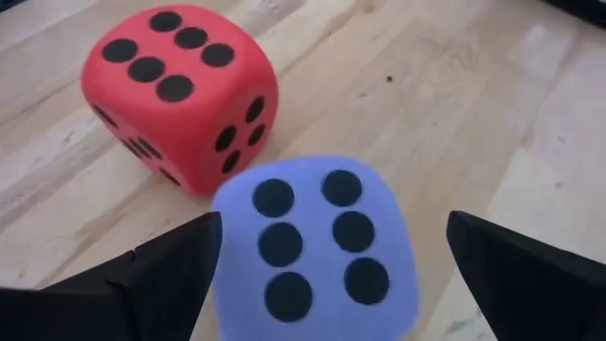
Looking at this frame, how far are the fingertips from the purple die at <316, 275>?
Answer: That's about 20mm.
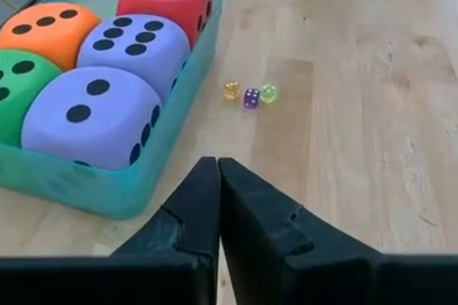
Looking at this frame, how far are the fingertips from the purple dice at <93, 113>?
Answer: That's about 170mm.
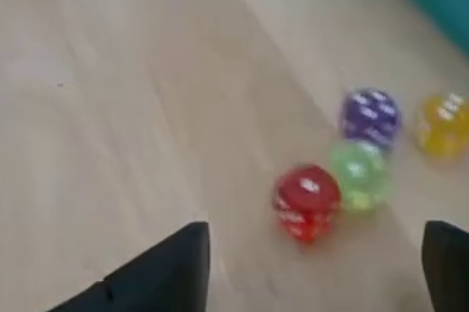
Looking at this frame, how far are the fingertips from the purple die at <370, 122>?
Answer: That's about 46mm.
